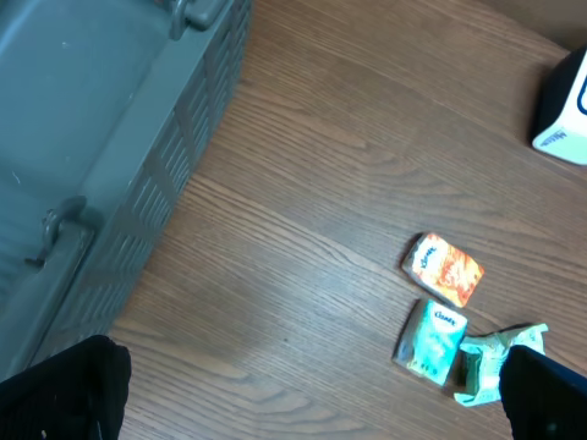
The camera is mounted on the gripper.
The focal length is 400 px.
which is nearer, point (132,249) or point (269,49)
(a) point (132,249)
(b) point (269,49)
a
Tell me how far it is between point (268,202) and point (407,71).
(a) 23.7cm
(b) 11.6cm
(c) 48.4cm
a
Guess how far point (407,71) is from the lens.
(a) 167.9cm
(b) 25.6cm
(c) 89.7cm
(d) 47.9cm
d
Estimate depth: point (268,202).
(a) 22.1cm
(b) 43.4cm
b
Tell me the distance from the viewpoint to point (451,194).
(a) 23.9cm
(b) 46.0cm
b
what depth is point (481,226) at
(a) 29.8cm
(b) 45.8cm
(c) 70.2cm
(d) 19.5cm
b
depth from camera for point (212,66)
(a) 57.9cm
(b) 12.5cm
(c) 26.9cm
c
